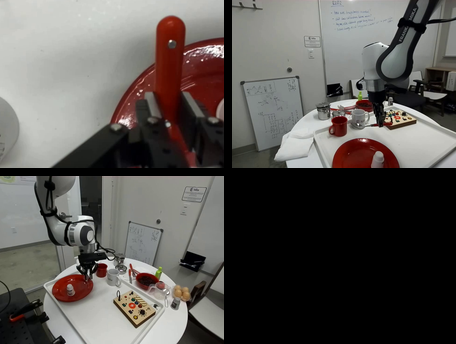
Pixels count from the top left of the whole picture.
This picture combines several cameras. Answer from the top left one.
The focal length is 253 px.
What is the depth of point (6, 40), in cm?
27.3
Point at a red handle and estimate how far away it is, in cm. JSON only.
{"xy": [169, 60], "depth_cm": 15.2}
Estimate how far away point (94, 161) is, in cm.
9.7
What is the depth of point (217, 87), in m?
0.281
